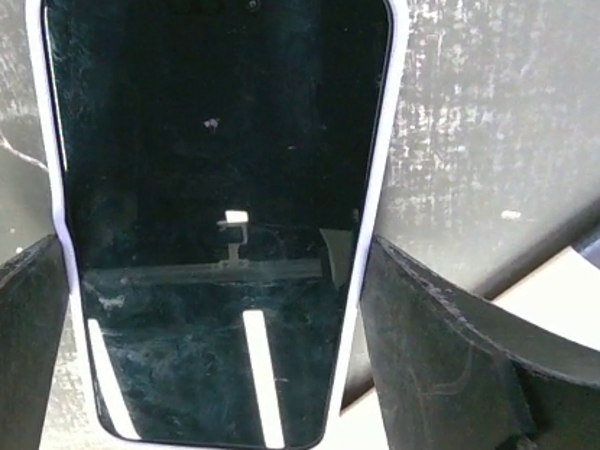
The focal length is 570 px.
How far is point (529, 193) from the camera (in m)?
0.138
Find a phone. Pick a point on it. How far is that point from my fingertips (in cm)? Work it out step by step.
Where the fingertips would meet: at (217, 243), depth ≈ 14.9 cm
Phone: at (217, 191), depth ≈ 13.1 cm
Ahead = object depth - fingertip depth = 13.1 - 14.9 = -1.8 cm
Right of the fingertips ≈ 0.1 cm
Down from the fingertips ≈ -1.4 cm
Distance = √(ahead² + right² + down²) = √((-1.8)² + 0.1² + (-1.4)²) = 2.3 cm
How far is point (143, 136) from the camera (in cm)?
12.5
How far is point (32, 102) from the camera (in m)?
0.131
